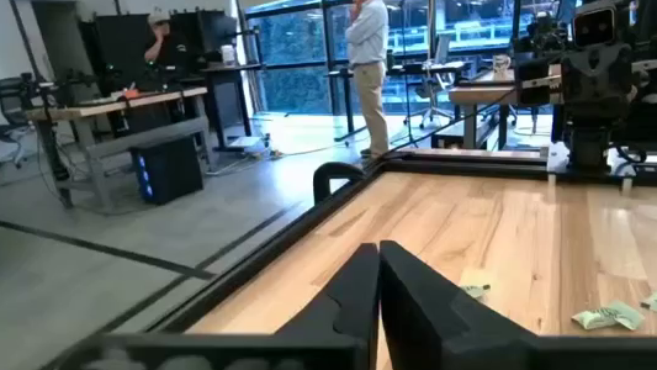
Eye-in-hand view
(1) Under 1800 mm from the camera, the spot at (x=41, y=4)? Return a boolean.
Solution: False
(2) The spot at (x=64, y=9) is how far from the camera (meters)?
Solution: The spot at (x=64, y=9) sits about 4.189 m away.
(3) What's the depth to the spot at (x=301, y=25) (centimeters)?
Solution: It's about 536.5 cm away.
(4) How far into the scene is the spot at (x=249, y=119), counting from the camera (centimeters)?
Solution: Estimated at 517.3 cm.
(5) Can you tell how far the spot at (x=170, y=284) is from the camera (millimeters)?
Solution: Maybe 2228 mm.
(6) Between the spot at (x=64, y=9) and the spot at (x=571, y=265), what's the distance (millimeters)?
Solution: It's about 5145 mm.
